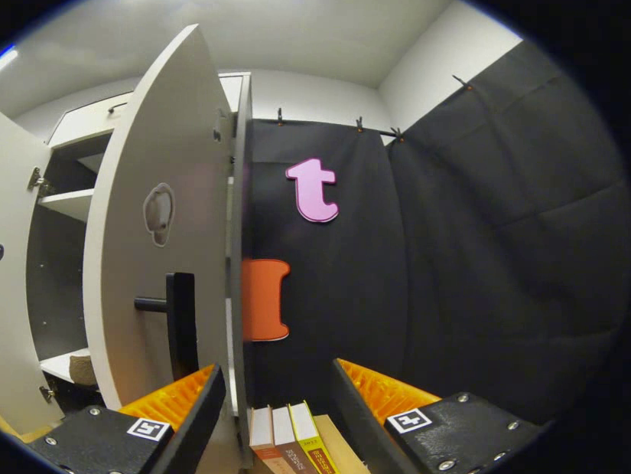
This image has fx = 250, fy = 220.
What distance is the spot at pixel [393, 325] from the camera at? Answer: Approximately 70.1 centimeters.
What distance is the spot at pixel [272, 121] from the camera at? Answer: Approximately 83.4 centimeters.
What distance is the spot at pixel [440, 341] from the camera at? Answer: Approximately 60.6 centimeters.
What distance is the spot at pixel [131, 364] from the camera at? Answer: Approximately 7.3 centimeters.
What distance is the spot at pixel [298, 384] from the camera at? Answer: Approximately 60.5 centimeters.
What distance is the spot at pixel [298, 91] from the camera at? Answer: Approximately 140.6 centimeters.
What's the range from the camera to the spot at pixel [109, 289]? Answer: Approximately 6.9 centimeters.
